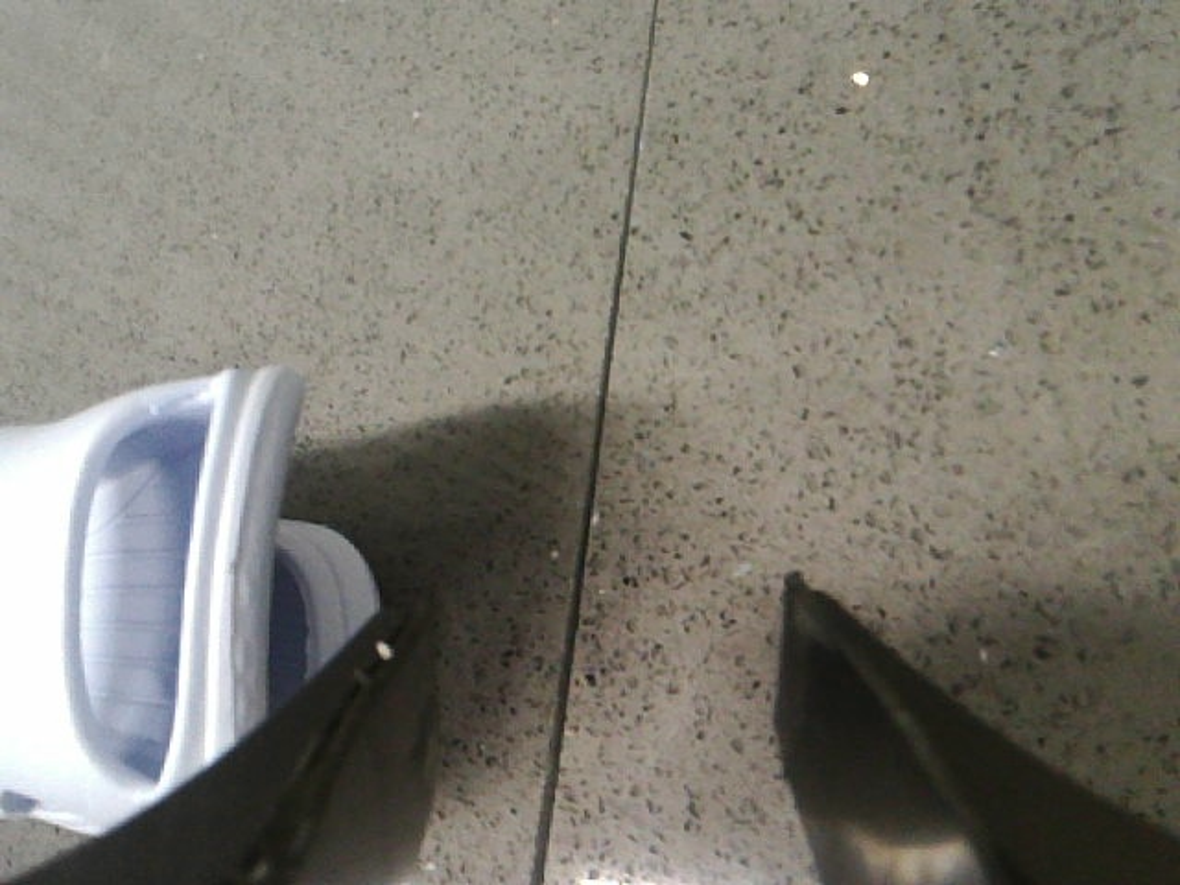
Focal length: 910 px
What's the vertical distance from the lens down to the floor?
7.6 inches
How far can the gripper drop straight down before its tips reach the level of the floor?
3.4 inches
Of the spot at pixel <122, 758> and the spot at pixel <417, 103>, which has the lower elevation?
the spot at pixel <417, 103>
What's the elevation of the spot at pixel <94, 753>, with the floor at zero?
3.1 inches
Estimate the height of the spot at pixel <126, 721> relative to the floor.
3.0 inches
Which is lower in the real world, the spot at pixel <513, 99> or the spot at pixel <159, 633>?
the spot at pixel <513, 99>
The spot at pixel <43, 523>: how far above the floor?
3.7 inches
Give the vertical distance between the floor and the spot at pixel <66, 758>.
3.1 inches
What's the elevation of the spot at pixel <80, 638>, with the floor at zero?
3.3 inches
